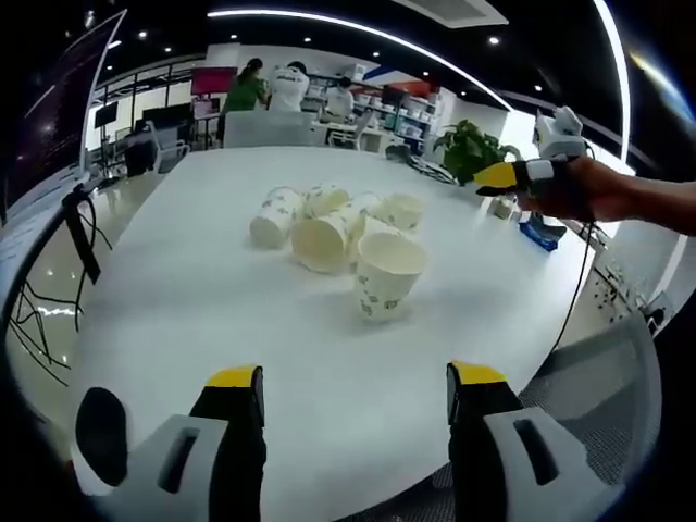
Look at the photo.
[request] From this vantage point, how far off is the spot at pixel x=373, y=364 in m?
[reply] 0.213
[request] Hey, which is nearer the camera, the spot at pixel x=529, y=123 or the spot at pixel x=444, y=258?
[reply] spot at pixel x=444, y=258
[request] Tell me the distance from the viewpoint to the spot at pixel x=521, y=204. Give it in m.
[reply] 0.252
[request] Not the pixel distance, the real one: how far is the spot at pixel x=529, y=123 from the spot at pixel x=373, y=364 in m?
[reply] 6.432
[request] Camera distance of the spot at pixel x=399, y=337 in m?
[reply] 0.246
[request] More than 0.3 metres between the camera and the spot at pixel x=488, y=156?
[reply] Yes.
